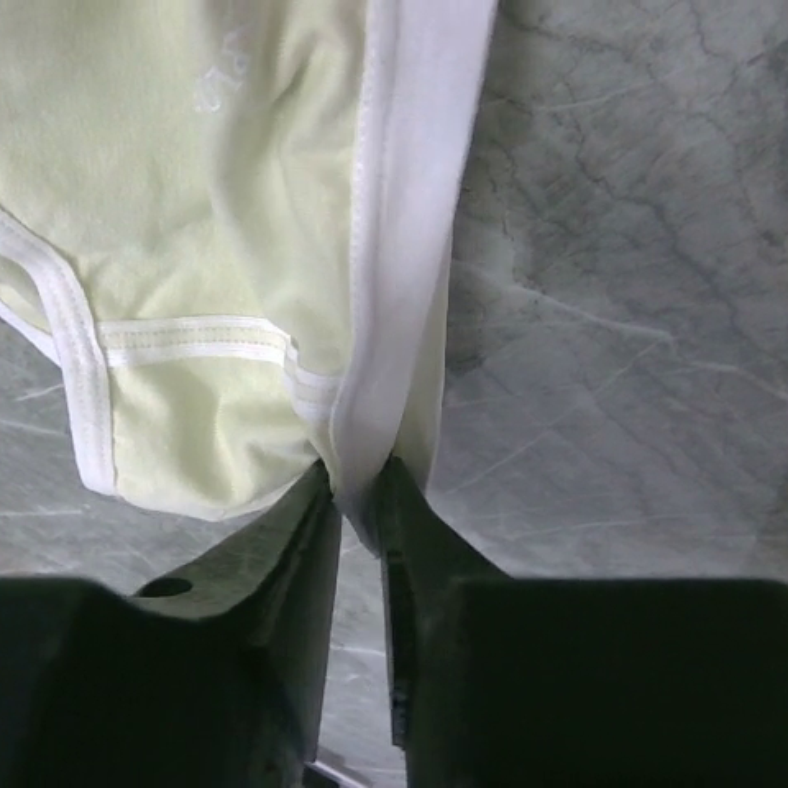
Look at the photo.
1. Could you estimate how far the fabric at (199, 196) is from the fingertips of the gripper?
The distance separating the fabric at (199, 196) from the fingertips is 70 millimetres.
